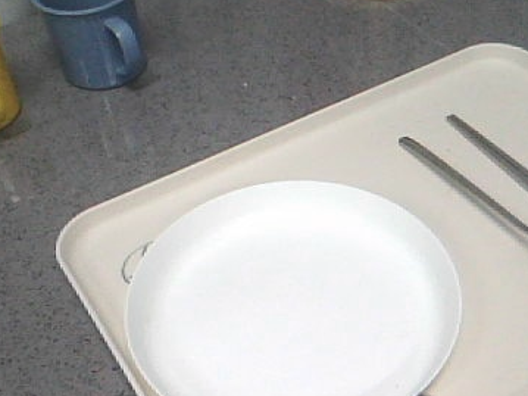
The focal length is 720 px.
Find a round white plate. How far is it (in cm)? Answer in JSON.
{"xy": [293, 314], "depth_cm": 40.7}
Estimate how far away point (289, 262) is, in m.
0.433
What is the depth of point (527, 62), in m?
0.553
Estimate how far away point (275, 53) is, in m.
0.592
